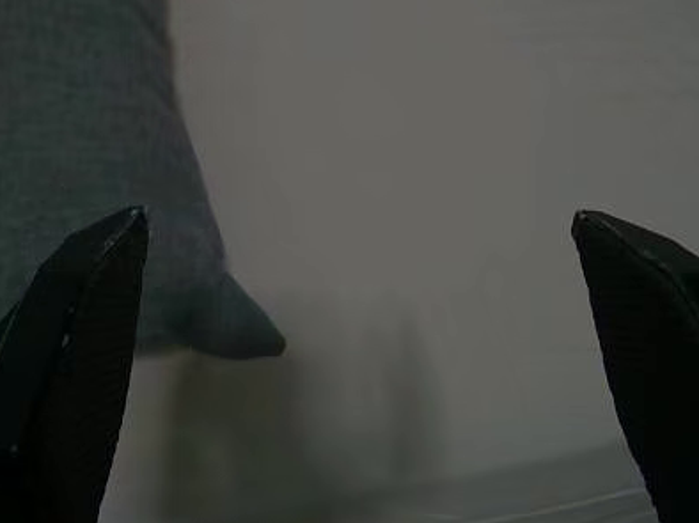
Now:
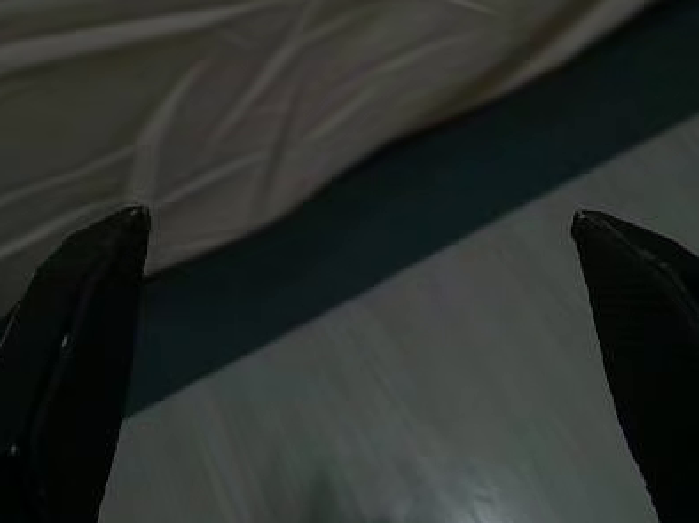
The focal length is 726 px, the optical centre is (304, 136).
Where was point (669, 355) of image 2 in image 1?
on the gripper
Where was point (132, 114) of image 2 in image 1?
out of view
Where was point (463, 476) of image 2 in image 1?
out of view
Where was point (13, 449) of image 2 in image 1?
on the gripper
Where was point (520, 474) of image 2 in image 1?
out of view
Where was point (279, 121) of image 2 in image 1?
out of view
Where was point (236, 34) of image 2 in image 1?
out of view
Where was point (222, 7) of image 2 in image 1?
out of view
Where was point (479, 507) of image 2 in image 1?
out of view
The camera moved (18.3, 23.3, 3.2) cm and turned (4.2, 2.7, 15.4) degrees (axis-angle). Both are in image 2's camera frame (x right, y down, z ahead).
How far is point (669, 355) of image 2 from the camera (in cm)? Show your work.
Same point in image 1: it moves with the camera, so can't triangulate
Depth ≈ 8.2 cm
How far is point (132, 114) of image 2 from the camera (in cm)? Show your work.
Same point in image 1: out of view, so can't triangulate
Depth ≈ 28.0 cm
